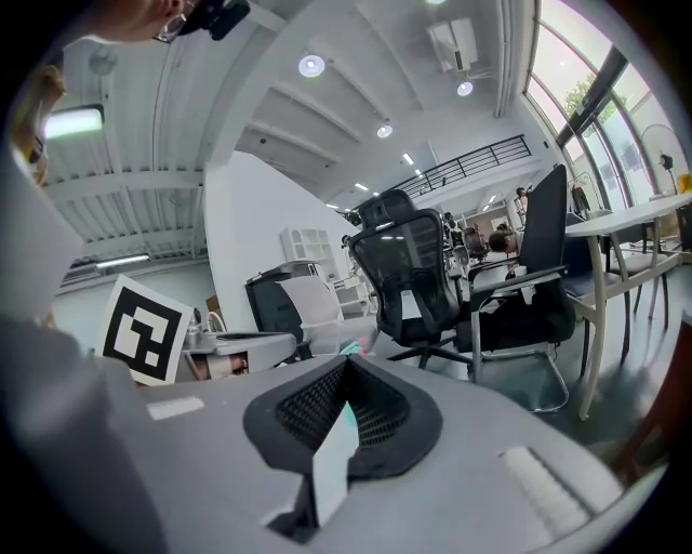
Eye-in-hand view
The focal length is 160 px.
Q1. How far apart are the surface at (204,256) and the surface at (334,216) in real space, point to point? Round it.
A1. about 11 feet

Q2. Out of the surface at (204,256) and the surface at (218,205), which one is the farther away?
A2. the surface at (204,256)

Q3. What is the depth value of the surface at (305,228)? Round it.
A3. about 10 feet

